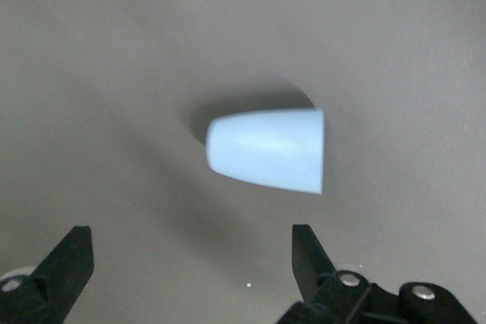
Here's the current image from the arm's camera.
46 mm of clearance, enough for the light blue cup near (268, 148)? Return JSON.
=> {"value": false}
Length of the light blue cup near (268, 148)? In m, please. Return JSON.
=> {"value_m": 0.102}
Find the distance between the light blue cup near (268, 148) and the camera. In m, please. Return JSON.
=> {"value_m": 0.299}
